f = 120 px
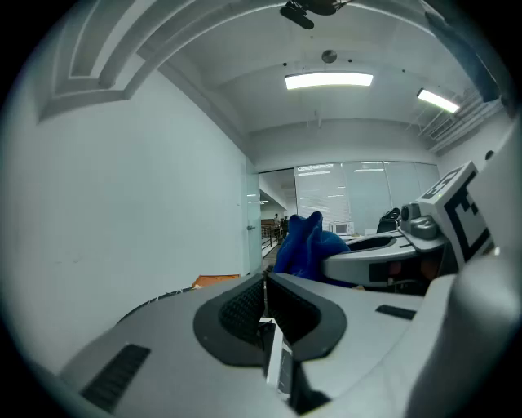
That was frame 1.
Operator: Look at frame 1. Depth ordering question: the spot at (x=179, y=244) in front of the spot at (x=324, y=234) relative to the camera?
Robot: no
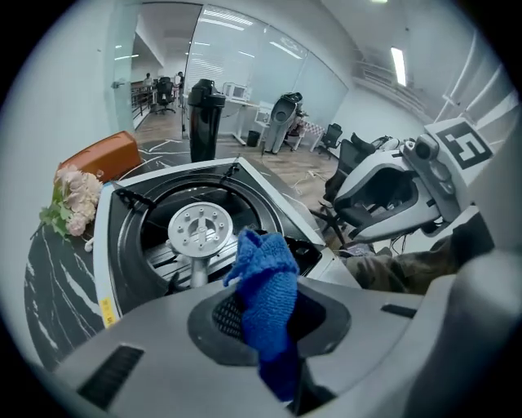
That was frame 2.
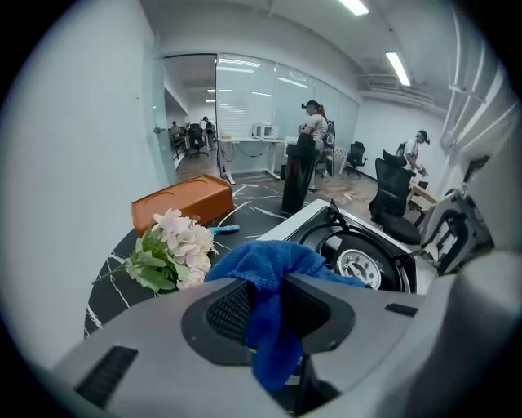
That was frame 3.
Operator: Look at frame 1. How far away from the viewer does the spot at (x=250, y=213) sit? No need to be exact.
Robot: It's 2.4 meters away.
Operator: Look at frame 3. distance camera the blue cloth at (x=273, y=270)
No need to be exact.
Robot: I'd estimate 0.1 meters.
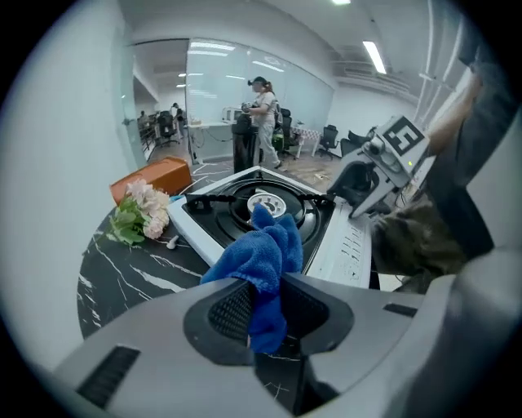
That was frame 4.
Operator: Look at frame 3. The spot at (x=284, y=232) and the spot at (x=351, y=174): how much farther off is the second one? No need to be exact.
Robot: 3.1 meters.
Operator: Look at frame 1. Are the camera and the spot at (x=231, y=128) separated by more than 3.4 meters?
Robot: no
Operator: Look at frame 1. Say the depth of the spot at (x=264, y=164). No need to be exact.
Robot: Depth: 2.8 meters.
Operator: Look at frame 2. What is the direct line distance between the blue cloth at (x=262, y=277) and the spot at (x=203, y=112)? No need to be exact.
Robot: My estimate is 0.3 meters.
